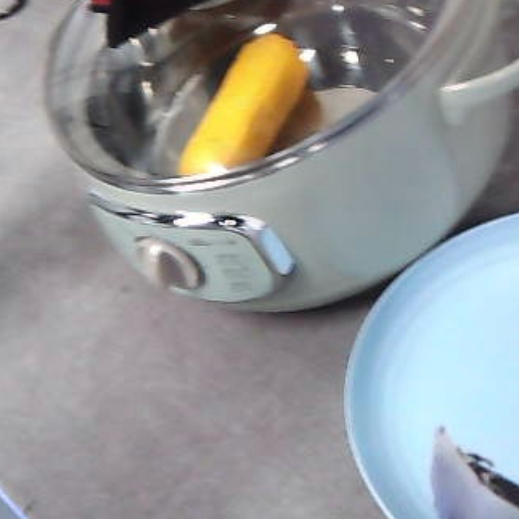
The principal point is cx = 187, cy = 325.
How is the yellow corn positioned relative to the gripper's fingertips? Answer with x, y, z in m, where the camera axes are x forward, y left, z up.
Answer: (0.284, -0.032, 0.154)
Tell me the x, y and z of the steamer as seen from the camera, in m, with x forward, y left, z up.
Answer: (0.343, -0.055, 0.052)
